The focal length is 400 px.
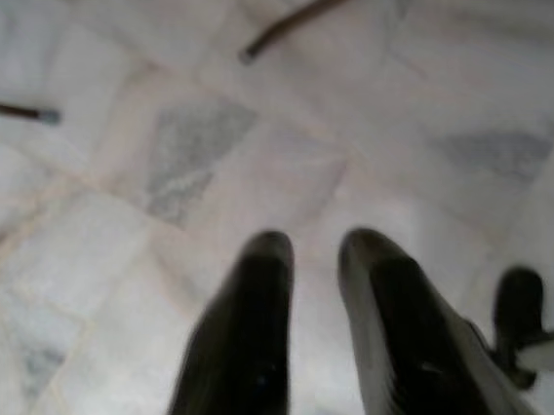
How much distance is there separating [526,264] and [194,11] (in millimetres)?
780

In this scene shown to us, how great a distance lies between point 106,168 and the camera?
75.8cm

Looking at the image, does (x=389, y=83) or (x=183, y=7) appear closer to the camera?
(x=389, y=83)

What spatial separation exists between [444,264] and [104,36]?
0.807 metres

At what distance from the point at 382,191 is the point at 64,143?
62.0cm

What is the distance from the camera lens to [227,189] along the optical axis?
721 millimetres

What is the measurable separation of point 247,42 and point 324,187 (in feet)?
1.035

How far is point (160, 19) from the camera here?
0.820 metres

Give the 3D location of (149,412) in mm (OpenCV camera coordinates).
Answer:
(-228, 369, 707)

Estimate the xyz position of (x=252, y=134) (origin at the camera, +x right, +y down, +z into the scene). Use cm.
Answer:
(-4.5, -13.2, 72.5)

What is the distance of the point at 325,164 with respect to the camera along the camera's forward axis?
706mm

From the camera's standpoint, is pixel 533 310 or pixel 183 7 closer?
pixel 533 310

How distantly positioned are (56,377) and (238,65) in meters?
0.672

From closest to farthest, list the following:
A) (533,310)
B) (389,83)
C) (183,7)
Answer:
(533,310), (389,83), (183,7)

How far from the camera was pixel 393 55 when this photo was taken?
72.4 centimetres

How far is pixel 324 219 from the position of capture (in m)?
0.698

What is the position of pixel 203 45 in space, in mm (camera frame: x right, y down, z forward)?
(-143, -315, 777)

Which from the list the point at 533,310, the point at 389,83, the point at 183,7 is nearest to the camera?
the point at 533,310

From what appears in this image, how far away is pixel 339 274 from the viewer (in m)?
0.098

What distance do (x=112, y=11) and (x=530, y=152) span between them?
86.3 cm

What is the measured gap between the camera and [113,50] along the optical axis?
2.714 feet

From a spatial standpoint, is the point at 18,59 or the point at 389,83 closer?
the point at 389,83

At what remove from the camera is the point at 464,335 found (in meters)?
0.064
